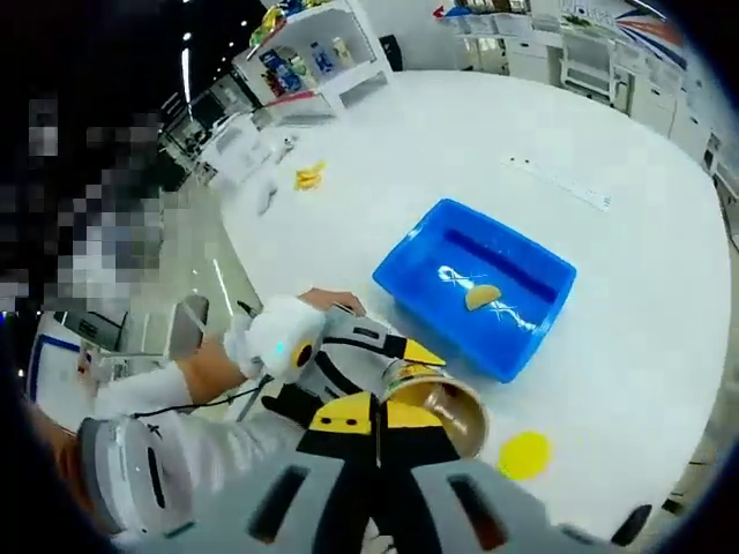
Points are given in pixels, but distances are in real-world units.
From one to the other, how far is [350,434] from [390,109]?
93.1 centimetres

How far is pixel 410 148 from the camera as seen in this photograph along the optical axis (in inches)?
22.06

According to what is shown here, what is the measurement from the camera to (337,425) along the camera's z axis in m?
0.079

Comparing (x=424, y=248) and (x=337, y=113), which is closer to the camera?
(x=424, y=248)

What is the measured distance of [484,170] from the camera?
44.3 cm

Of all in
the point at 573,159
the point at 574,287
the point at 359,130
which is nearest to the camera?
the point at 574,287

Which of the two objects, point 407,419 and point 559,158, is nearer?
point 407,419

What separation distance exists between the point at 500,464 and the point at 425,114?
854mm

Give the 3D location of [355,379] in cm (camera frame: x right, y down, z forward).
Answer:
(-4.1, 15.4, 34.9)

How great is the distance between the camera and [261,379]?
1.620 feet

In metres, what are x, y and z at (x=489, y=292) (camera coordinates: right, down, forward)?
(0.154, 0.021, 0.328)

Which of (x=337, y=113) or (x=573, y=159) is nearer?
(x=573, y=159)

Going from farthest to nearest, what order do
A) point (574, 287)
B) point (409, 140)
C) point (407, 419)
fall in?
point (409, 140), point (574, 287), point (407, 419)

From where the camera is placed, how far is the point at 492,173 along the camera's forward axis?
43.1 centimetres

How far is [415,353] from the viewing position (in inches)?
9.02

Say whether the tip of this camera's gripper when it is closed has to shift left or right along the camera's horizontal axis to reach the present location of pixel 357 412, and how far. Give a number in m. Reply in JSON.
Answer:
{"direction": "left", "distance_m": 0.021}

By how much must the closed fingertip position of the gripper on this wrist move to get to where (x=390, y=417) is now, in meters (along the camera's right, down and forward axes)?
(-0.008, 0.000, -0.041)

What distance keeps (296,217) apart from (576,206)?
2.098 feet

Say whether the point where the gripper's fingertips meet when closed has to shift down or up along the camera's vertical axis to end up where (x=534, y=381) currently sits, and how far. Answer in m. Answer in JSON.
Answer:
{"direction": "down", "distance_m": 0.081}

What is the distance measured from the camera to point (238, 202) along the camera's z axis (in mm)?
816

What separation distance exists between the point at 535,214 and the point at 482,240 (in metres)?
0.130

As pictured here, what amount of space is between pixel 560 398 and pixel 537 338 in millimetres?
117

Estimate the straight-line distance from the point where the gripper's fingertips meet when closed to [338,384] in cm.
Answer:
12.9

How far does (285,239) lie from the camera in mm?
563

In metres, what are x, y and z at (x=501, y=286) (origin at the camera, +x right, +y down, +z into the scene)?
(0.175, 0.013, 0.327)

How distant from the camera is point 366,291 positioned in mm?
412

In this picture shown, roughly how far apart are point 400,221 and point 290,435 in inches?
17.48
